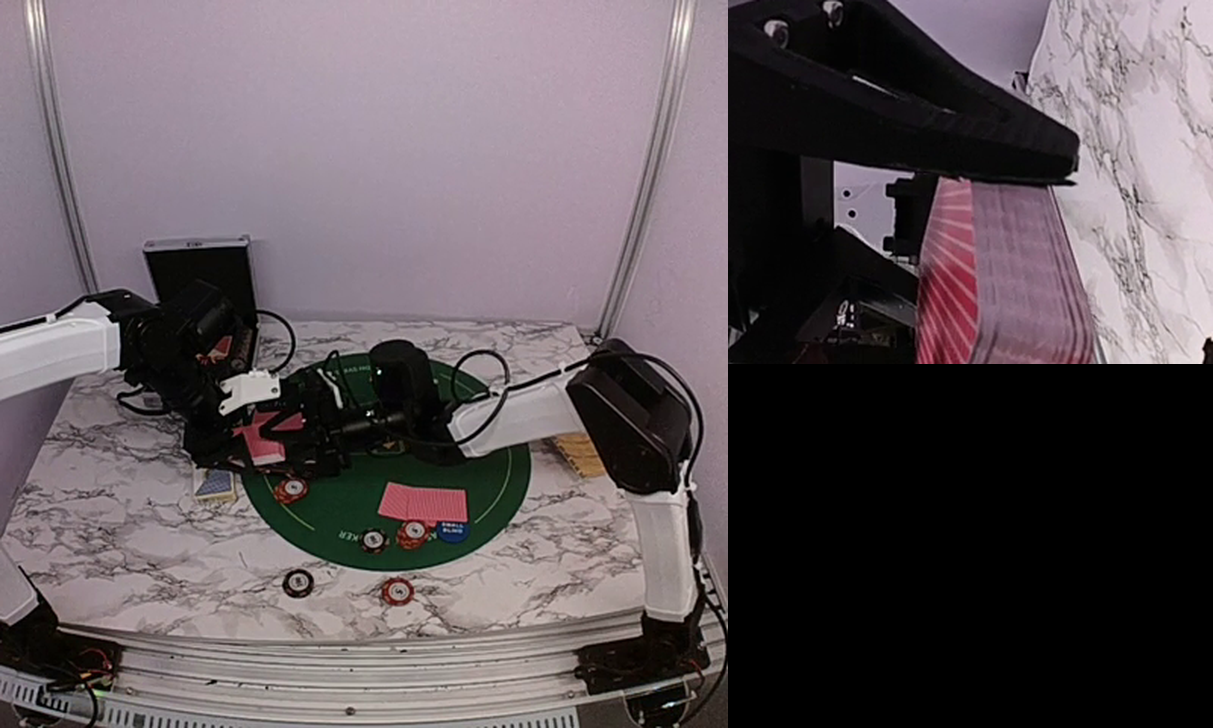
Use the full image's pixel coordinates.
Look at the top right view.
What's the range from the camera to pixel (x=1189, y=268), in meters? 0.258 m
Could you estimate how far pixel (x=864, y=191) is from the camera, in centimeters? 44.1 cm
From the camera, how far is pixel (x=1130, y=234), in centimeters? 32.7 cm
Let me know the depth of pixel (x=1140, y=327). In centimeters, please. 30.2 cm
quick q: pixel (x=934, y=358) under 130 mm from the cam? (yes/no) yes
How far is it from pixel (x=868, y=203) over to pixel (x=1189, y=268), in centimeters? 27.3 cm
